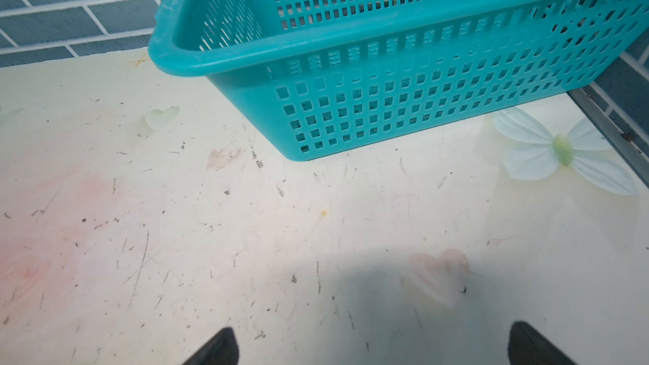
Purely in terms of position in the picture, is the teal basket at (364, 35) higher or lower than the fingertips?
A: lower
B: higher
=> B
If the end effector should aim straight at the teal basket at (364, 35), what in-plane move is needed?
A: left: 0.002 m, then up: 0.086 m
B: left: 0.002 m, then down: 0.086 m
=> A
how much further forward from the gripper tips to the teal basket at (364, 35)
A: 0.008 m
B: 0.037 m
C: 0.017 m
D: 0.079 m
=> D
